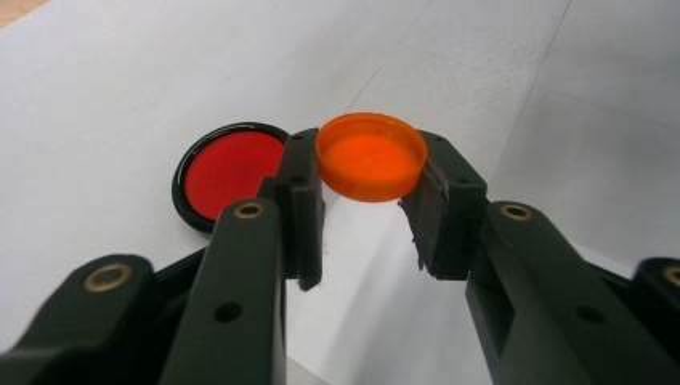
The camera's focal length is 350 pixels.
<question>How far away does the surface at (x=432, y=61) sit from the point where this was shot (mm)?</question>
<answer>233 mm</answer>
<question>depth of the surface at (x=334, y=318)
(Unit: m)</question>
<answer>0.150 m</answer>
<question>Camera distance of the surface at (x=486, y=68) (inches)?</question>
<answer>8.9 in</answer>
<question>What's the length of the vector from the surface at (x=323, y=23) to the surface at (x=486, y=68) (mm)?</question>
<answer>123 mm</answer>
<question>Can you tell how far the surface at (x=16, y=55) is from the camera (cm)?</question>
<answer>26.3 cm</answer>
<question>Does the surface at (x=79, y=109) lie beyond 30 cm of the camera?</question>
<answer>no</answer>
